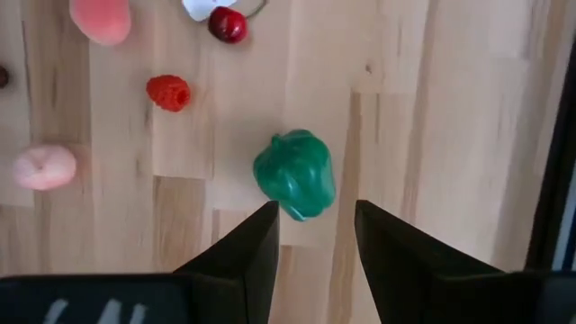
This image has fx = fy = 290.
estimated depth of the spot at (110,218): 212 mm
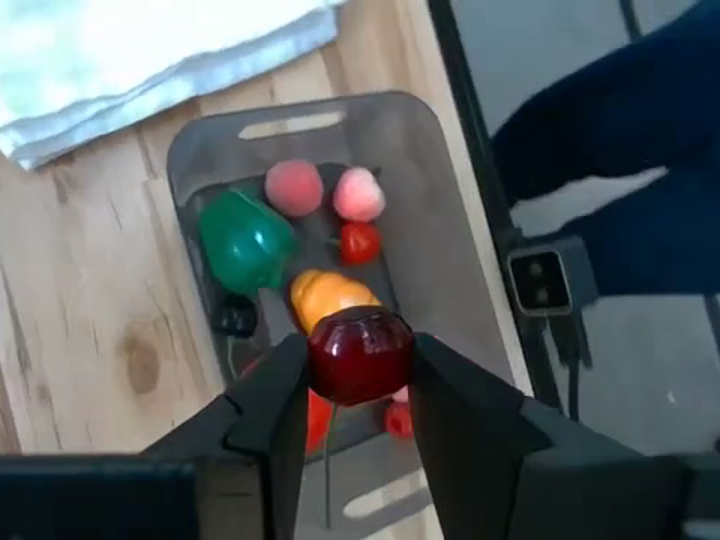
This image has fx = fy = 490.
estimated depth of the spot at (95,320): 252 mm
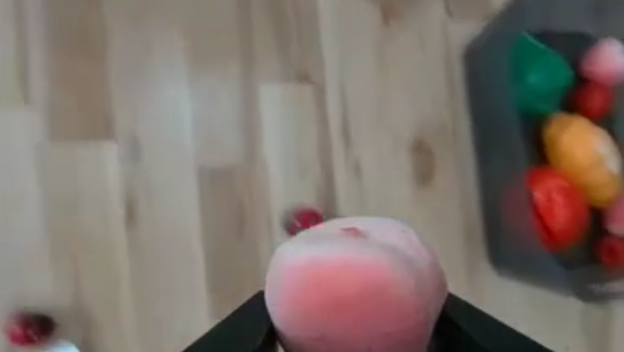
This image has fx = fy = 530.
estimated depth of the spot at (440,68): 376 mm
